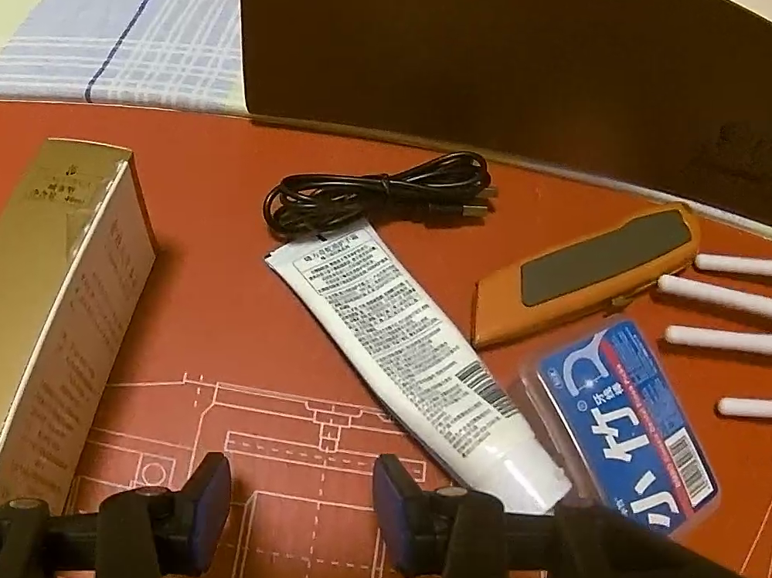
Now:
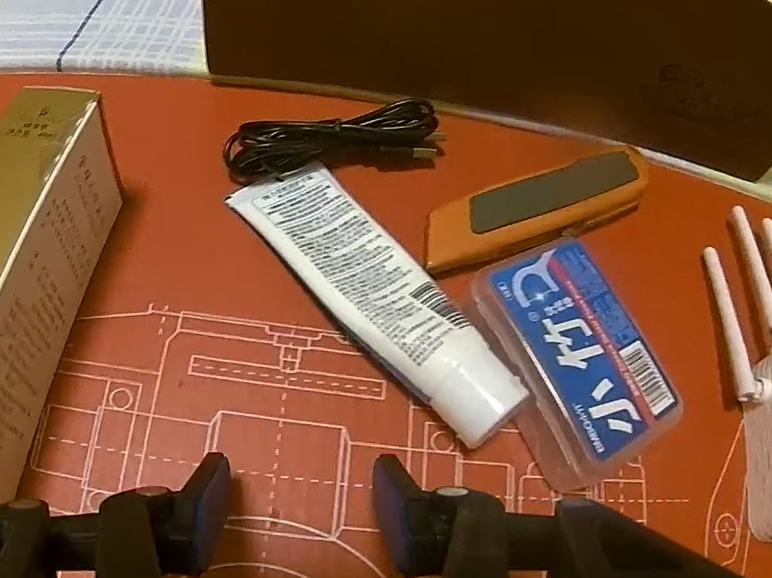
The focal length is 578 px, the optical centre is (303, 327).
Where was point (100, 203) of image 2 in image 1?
[132, 265]
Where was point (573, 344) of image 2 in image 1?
[619, 435]
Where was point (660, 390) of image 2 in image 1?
[701, 479]
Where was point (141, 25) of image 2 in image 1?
[175, 53]
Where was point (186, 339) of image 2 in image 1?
[222, 413]
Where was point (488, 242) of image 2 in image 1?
[536, 315]
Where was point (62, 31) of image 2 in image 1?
[92, 56]
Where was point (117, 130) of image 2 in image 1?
[149, 177]
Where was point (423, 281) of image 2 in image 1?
[470, 360]
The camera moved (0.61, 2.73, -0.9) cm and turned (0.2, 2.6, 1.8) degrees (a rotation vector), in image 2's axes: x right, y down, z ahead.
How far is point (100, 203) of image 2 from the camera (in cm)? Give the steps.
Same point in image 1: (132, 265)
Lens distortion: too large to triangulate
Depth by eye ≈ 20.4 cm
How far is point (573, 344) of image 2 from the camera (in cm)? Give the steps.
Same point in image 1: (619, 435)
Lens distortion: too large to triangulate
Depth by eye ≈ 18.2 cm
